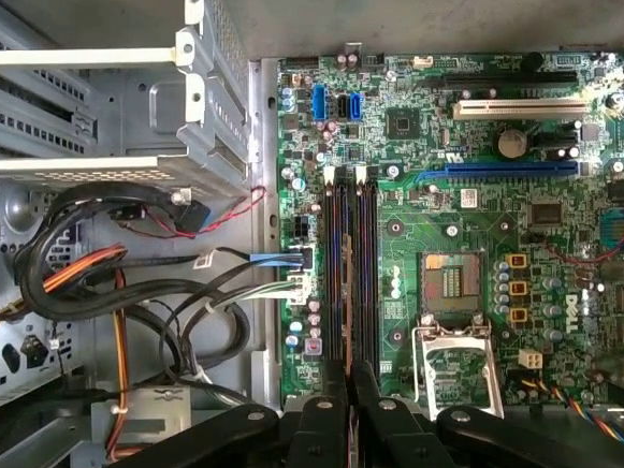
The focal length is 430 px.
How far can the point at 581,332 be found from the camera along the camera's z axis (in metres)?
0.290

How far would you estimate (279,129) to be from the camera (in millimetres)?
294

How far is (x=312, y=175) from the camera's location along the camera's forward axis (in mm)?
293

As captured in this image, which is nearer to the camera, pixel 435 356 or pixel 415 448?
pixel 415 448

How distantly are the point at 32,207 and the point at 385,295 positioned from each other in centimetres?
22.8

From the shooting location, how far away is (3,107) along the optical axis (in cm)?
21.7

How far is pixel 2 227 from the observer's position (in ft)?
0.783

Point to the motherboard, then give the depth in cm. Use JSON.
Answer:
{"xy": [455, 196], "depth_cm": 29.3}

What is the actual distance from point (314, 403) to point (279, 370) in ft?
0.611

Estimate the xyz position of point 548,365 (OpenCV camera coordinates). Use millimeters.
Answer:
(165, 92, 289)

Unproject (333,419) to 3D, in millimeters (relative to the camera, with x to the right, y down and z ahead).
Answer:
(5, 46, 104)

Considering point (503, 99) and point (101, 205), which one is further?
point (503, 99)

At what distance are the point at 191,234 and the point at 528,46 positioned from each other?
0.856 feet

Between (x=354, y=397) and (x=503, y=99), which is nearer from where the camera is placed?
(x=354, y=397)

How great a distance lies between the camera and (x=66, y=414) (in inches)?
10.12

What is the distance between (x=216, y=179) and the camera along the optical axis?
0.743ft

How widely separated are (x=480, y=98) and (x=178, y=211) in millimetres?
213

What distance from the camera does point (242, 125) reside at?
27.3 centimetres
